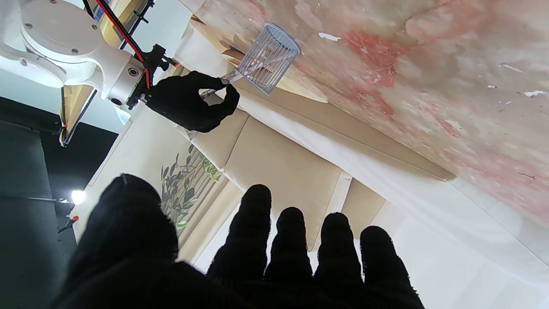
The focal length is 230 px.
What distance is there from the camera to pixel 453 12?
14.8 centimetres

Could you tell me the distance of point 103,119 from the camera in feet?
15.077

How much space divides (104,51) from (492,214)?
72.4 centimetres

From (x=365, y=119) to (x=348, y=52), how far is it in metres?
0.314

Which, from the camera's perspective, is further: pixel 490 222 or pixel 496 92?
pixel 490 222

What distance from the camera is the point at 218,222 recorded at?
2.583 feet

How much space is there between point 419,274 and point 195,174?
2.498 feet

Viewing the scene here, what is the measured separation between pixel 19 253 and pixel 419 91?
12.616ft

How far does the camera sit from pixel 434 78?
22.8 cm

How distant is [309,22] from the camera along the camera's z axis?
0.299 m

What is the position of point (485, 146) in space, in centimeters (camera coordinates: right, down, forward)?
(25.6, -1.5, 28.6)

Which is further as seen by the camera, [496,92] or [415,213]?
[415,213]

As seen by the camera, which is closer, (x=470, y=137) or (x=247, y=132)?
(x=470, y=137)

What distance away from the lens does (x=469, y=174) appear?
0.428 m

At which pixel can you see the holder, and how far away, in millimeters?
(268, 58), 437 millimeters

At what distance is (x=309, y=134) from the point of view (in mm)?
685

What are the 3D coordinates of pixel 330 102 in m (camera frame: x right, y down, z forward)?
(0.153, -0.161, 0.682)

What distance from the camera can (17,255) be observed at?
245.1 centimetres
